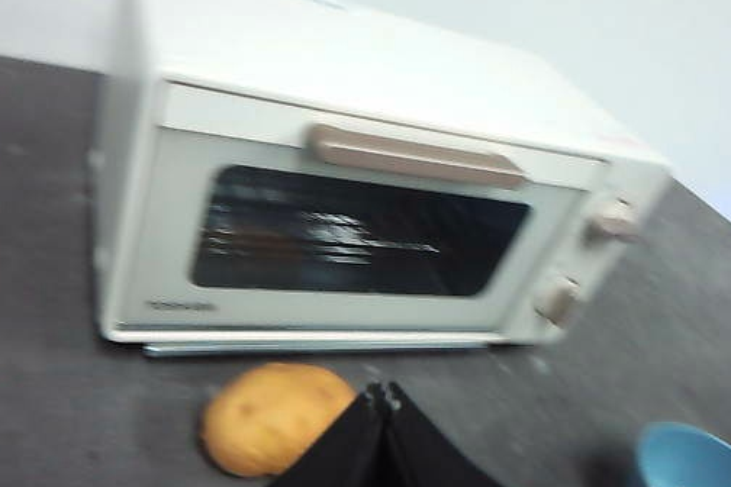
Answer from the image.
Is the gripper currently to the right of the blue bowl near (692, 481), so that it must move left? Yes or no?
No
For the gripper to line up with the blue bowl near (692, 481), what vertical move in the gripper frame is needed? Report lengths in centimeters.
Down by 24.5 cm
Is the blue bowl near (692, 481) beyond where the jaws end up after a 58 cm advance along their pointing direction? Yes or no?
No
